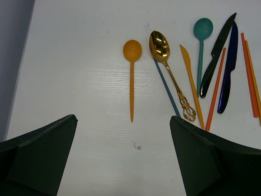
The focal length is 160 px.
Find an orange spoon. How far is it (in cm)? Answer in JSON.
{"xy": [131, 73], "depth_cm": 34.6}
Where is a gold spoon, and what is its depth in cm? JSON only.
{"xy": [165, 57], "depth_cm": 33.7}
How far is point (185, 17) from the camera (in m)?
0.365
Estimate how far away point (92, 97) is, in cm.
34.6
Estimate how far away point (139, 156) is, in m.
0.319
